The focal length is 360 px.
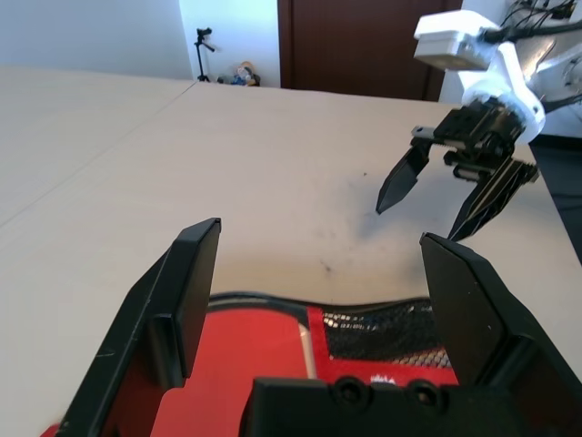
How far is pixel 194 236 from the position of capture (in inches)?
4.16

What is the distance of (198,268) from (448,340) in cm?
7.4

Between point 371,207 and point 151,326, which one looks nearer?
point 151,326

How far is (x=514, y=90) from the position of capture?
264 mm

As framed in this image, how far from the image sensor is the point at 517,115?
0.890ft

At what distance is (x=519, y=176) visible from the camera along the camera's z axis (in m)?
0.27

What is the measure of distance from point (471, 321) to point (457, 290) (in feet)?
0.04

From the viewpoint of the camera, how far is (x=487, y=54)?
0.25 m

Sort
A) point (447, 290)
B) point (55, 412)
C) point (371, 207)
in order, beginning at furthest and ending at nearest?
1. point (371, 207)
2. point (55, 412)
3. point (447, 290)

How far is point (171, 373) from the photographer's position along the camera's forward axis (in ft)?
0.28

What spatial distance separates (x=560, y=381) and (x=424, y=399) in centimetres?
3.1

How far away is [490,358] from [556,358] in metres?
0.01

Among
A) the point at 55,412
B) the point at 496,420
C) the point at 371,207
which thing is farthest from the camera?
the point at 371,207

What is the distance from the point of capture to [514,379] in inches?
3.16

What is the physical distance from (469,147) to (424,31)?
92mm

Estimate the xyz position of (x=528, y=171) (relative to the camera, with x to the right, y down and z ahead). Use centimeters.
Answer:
(18.1, -3.7, 27.1)

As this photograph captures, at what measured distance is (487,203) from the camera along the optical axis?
0.26 m

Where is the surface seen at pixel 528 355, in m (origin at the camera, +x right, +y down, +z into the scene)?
(0.051, 0.029, 0.076)

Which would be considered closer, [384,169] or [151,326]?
[151,326]

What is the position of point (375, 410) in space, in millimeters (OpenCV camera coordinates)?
(13, 30, 57)

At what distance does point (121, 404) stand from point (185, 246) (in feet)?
0.15

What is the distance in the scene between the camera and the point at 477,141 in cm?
27.0

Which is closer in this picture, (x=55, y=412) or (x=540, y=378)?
(x=540, y=378)
